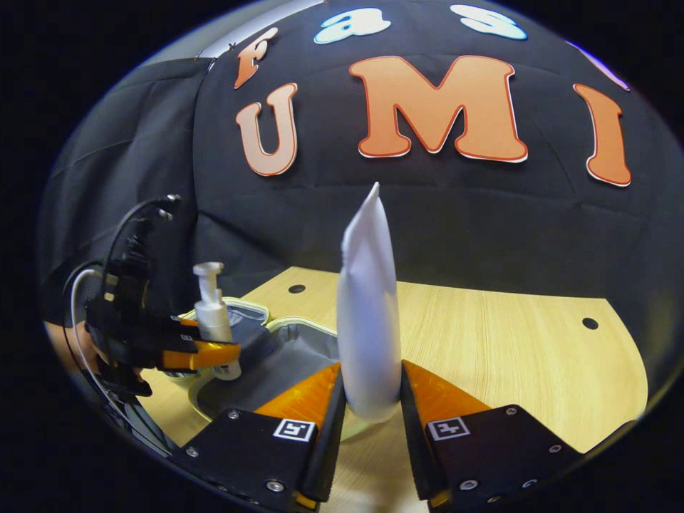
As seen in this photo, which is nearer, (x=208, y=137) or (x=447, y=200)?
(x=447, y=200)

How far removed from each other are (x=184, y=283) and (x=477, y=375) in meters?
0.967

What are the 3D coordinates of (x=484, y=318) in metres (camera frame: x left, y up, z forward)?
(-0.322, -0.161, 0.429)

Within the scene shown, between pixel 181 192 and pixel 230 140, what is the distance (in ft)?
0.972

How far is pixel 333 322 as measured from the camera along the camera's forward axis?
20.30 inches

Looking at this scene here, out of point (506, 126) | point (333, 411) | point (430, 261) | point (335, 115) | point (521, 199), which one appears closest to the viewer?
point (333, 411)

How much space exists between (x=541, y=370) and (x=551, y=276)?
29.1cm

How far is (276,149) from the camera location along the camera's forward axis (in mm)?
563

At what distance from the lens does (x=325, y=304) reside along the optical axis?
0.587m

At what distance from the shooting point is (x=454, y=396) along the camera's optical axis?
80 millimetres

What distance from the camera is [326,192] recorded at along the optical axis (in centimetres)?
56.9

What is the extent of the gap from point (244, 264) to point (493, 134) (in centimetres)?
86.6

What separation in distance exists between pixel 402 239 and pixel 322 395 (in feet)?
1.633

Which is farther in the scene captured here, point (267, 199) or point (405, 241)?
point (267, 199)

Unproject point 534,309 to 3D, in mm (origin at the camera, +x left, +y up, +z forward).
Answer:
(-470, -147, 403)

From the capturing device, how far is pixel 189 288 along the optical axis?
756 millimetres

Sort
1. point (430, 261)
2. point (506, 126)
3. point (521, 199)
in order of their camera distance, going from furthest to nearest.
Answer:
1. point (430, 261)
2. point (521, 199)
3. point (506, 126)

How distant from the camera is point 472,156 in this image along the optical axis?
360 millimetres

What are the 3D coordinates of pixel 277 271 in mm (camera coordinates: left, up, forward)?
(236, -58, 808)

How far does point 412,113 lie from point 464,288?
19.81 inches

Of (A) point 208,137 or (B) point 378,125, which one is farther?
(A) point 208,137

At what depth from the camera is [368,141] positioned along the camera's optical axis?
0.446m

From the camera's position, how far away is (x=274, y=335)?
0.410 m
